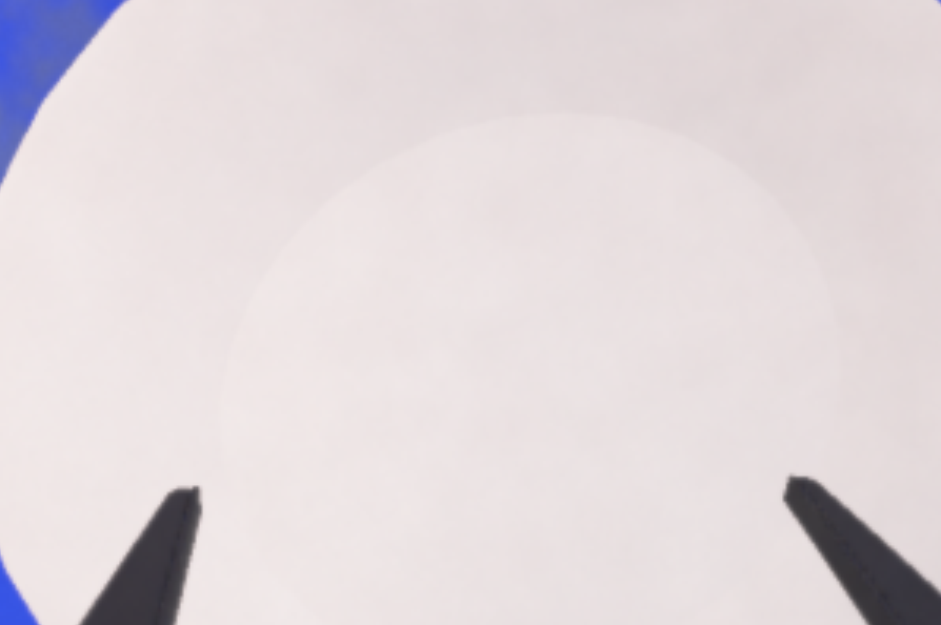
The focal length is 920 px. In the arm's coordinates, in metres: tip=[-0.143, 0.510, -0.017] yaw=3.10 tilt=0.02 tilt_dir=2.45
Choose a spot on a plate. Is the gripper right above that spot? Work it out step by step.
Plate: pixel (506, 323)
Going straight down, the gripper lands at: (449, 298)
Error right in the picture ~ 0.012 m
Error up in the picture ~ -0.005 m
Picture right, in the arm's axes = (cos(yaw), sin(yaw)) = (cos(3.10), sin(3.10)) = (-0.999, 0.042)
Picture up, in the arm's axes = (-sin(yaw), cos(yaw)) = (-0.042, -0.999)
Move = error right * picture right + error up * picture up = 0.012 * (-0.999, 0.042) + (-0.005) * (-0.042, -0.999) = (-0.012, 0.005) m
New position = tip + move = (-0.143, 0.510) + (-0.012, 0.005) = (-0.155, 0.515) m
Length of the move = sqrt((-0.012)**2 + 0.005**2) = 0.013 m
Lined up (within 0.02 m)? 0.013 < 0.02, so yes
